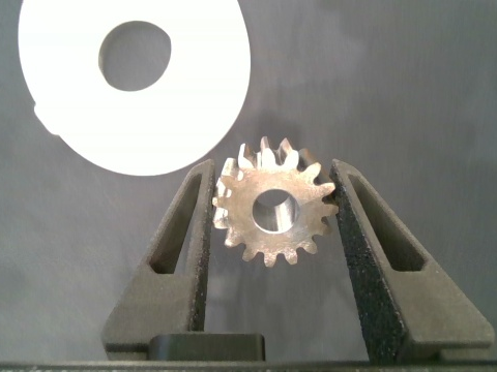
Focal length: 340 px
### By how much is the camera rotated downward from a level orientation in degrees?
81 degrees

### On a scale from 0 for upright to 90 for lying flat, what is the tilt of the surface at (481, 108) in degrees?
90 degrees

